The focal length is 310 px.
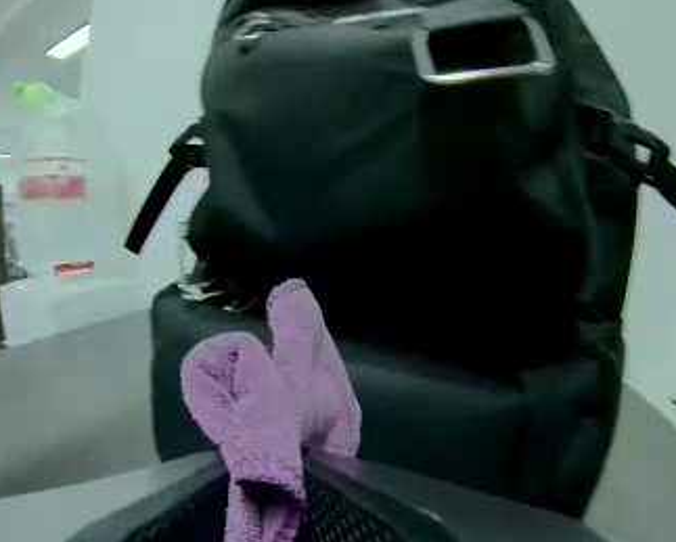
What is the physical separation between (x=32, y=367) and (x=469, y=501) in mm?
630

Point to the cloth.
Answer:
(266,448)

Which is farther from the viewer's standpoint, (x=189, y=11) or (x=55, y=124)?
(x=189, y=11)

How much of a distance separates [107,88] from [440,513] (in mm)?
1249

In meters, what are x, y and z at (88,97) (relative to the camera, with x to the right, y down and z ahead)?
(-0.832, -0.640, 0.818)

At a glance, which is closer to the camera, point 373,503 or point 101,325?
point 373,503

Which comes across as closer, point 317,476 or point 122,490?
point 122,490

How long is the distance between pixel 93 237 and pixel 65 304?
198 mm

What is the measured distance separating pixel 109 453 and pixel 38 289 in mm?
559

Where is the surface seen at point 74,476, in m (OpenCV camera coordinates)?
(-0.247, 0.201, 0.200)

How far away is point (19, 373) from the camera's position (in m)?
0.334

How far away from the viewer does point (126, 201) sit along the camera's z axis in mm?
788

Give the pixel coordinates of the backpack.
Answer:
[430, 176]

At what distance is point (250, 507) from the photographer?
0.076 meters

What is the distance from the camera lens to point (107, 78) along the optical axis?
31.12 inches

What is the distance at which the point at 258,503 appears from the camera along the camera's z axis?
7.8 cm

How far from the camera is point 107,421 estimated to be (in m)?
0.294

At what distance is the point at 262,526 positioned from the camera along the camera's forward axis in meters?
0.077

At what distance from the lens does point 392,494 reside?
0.232 feet
